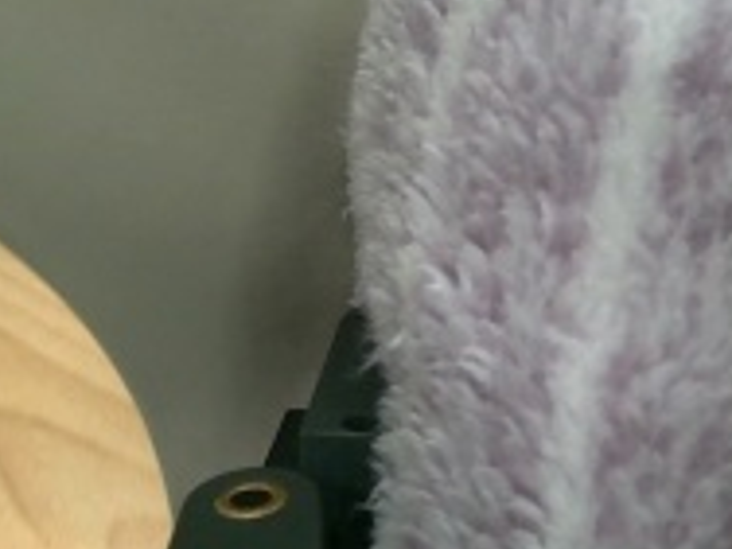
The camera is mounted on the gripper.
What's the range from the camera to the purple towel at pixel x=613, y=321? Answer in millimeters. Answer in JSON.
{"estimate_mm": 69}

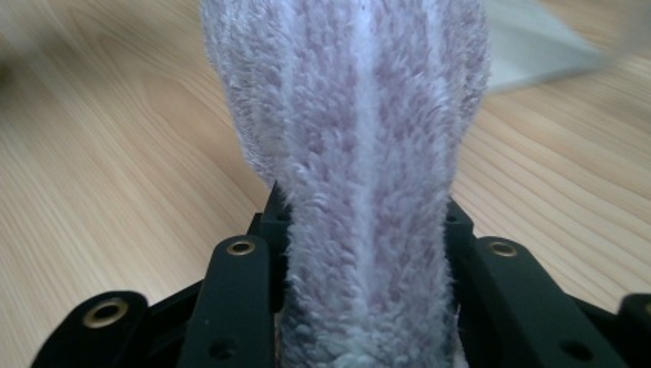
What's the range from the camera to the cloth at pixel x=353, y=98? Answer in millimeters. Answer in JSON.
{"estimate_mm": 70}

